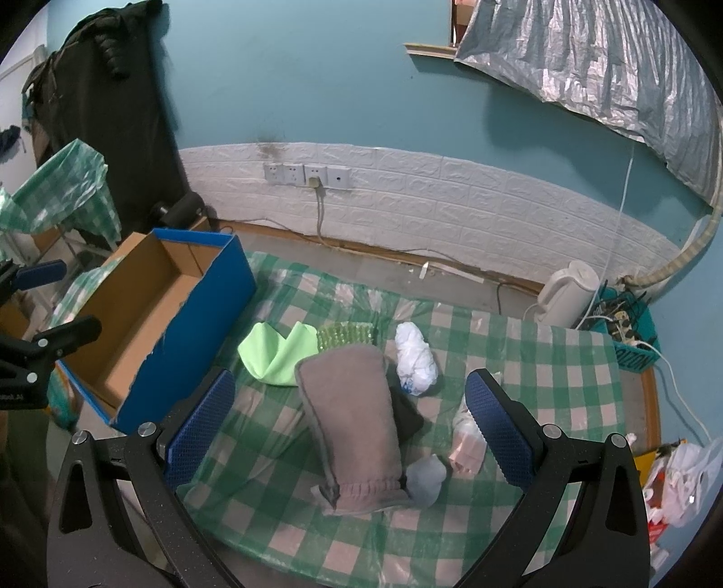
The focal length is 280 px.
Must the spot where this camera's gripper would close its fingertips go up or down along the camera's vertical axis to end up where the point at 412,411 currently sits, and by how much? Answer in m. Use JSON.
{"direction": "down", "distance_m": 0.095}

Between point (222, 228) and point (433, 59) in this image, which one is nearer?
point (433, 59)

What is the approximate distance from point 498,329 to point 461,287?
1.918ft

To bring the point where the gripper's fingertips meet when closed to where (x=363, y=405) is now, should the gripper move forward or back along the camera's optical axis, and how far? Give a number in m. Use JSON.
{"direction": "forward", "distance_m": 0.138}

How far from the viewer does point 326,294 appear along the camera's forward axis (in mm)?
420

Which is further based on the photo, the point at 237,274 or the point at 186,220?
the point at 186,220

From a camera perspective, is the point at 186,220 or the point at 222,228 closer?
the point at 186,220

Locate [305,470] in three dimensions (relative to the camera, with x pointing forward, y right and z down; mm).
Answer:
(267, -50, 201)

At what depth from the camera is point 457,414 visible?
11.64 inches

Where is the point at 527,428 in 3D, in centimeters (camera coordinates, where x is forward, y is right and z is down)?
(6.3, 5.2, 4.0)

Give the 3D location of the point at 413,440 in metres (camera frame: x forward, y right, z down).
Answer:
(0.294, 0.077, 0.175)

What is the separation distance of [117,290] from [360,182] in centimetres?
74.5

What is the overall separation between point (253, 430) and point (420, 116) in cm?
78.5

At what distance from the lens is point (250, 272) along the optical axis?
42.5 centimetres

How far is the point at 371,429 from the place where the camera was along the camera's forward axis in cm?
24.4

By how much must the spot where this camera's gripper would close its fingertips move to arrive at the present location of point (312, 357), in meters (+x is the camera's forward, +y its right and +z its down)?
(0.215, -0.048, 0.044)

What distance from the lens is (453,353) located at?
36.2 cm

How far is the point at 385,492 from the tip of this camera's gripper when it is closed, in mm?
158

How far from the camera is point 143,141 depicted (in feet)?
2.54

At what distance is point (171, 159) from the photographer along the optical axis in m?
0.96

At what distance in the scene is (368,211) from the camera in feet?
3.03

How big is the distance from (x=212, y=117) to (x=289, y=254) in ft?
2.12

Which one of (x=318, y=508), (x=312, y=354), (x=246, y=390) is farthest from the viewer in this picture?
(x=312, y=354)

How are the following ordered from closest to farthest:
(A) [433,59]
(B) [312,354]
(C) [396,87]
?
(B) [312,354] → (A) [433,59] → (C) [396,87]

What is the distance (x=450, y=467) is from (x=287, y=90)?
0.97 meters

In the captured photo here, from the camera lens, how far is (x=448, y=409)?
0.32 m

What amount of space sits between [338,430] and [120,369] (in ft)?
1.29
